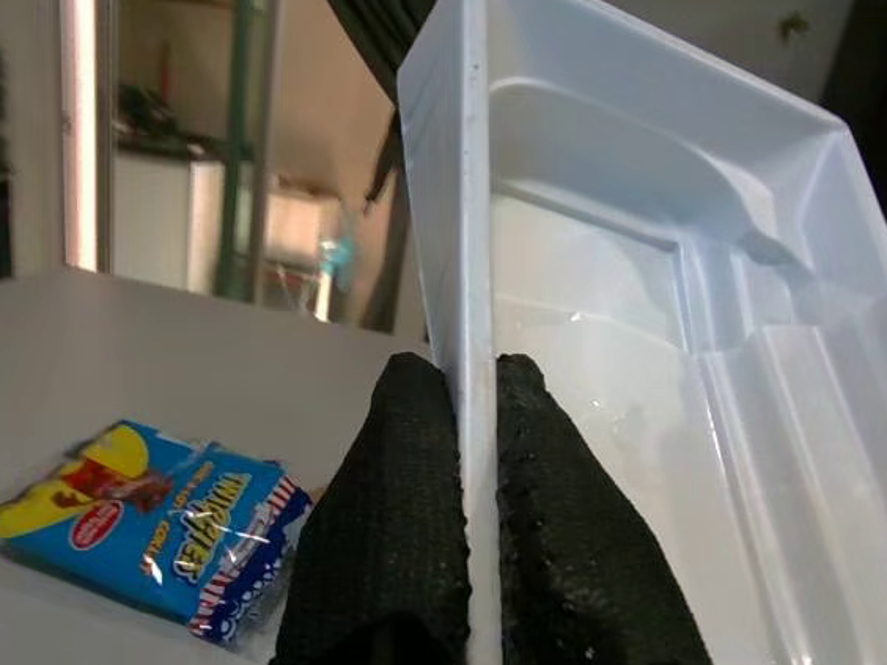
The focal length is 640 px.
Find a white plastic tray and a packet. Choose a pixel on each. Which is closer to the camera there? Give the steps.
White plastic tray: at (642, 219), depth ≈ 16.7 cm
Packet: at (184, 529), depth ≈ 31.1 cm
Depths: 16.7 < 31.1
Closer: white plastic tray
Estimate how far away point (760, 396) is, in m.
0.151
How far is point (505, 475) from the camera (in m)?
0.068
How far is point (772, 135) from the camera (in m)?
0.153
